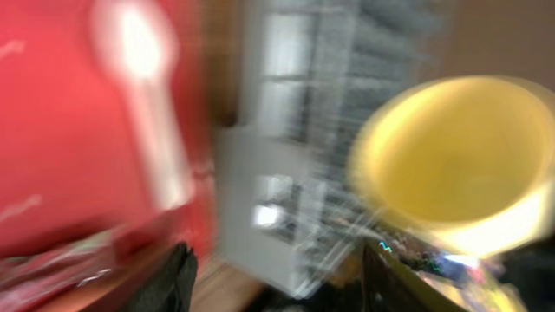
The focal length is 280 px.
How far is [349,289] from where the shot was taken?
0.43 metres

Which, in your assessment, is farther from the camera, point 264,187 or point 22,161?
point 264,187

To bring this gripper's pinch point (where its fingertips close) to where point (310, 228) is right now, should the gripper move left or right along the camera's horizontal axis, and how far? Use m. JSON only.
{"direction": "right", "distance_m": 0.033}

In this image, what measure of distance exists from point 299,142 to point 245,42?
0.09 meters

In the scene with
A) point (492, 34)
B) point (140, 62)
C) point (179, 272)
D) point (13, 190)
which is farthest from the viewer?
point (492, 34)

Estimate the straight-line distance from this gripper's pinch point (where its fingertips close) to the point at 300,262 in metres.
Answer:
0.19

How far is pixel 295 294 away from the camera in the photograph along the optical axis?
0.915 ft

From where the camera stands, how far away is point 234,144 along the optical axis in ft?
0.87

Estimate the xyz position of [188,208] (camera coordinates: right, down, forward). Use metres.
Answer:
(-0.083, 0.048, 0.261)

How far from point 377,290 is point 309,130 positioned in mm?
160

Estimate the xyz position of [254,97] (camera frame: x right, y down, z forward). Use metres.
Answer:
(-0.020, -0.051, 0.241)

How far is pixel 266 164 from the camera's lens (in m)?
0.25

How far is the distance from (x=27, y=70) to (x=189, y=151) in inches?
4.96

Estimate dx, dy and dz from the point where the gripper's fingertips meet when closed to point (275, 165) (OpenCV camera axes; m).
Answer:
(-0.001, -0.026, 0.154)

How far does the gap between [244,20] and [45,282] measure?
25.8 centimetres

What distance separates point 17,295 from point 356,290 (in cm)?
39.4

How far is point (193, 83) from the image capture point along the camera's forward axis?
0.791 feet

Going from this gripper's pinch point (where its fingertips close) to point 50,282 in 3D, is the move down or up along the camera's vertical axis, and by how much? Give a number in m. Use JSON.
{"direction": "down", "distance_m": 0.047}

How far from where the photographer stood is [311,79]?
21.6cm

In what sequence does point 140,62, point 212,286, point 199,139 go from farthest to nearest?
point 212,286, point 199,139, point 140,62

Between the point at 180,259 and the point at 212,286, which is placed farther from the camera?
the point at 212,286

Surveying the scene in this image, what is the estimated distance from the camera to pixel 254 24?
8.78 inches

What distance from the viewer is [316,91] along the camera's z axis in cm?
21.6

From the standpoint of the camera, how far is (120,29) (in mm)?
175

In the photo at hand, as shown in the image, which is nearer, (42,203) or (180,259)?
(180,259)

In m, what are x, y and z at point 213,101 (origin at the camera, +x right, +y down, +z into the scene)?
(-0.060, -0.052, 0.265)

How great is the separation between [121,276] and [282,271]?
0.14 metres
